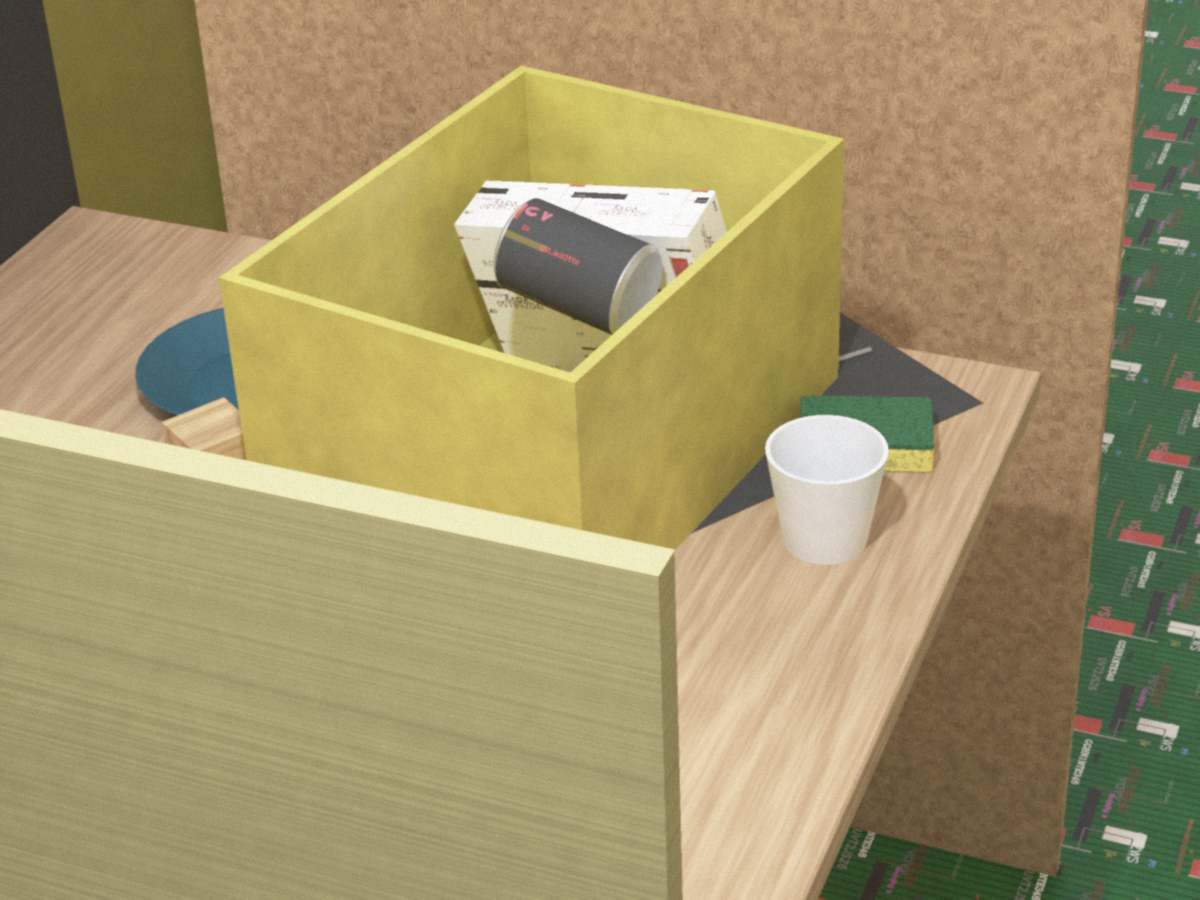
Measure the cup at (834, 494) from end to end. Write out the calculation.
True size ≈ 11.0 cm
Edges: (820, 416), (846, 560)
Apparent size = √((846 - 820)² + (560 - 416)²) = 146 px
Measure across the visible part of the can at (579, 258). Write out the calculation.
True size ≈ 7.2 cm
Edges: (557, 311), (595, 222)
Apparent size = √((595 - 557)² + (311 - 222)²) = 97 px
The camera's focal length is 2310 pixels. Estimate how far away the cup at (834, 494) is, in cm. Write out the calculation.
Distance = focal length × true size / apparent size = 2310 × 11.0 / 146 = 174.0 cm
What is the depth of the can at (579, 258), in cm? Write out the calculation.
Distance = focal length × true size / apparent size = 2310 × 7.2 / 97 = 171.5 cm
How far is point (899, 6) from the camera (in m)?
2.109
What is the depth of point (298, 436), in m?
1.699
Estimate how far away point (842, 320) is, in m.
1.999
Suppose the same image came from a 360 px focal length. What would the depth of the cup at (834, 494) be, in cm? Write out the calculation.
Distance = focal length × true size / apparent size = 360 × 11.0 / 146 = 27.1 cm
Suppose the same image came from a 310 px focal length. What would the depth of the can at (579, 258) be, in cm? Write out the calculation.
Distance = focal length × true size / apparent size = 310 × 7.2 / 97 = 23.0 cm
